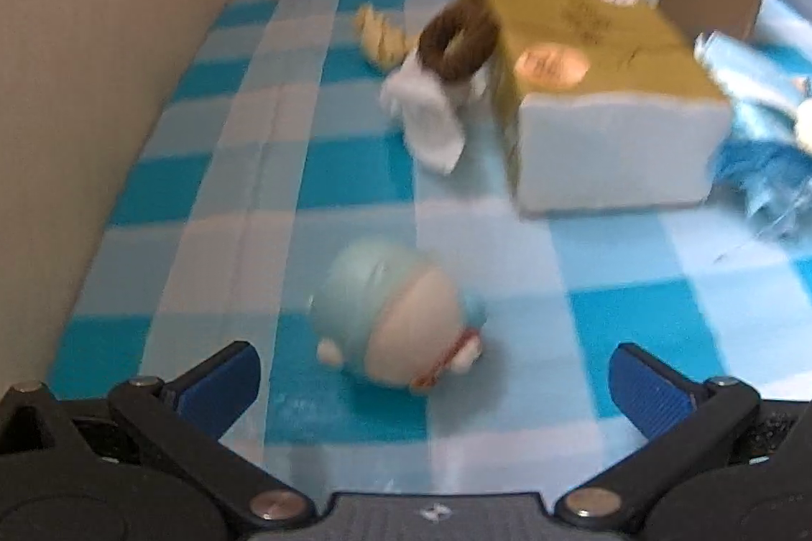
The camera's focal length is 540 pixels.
### Do you know how wide the plush toy located at (391, 320) is?
5.4 centimetres

### Between the white rag located at (414, 95) and the cardboard box located at (606, 108), what's closest to the camera?
The cardboard box

### Tell me the distance between the camera and the plush toy located at (391, 320).
15.4 centimetres

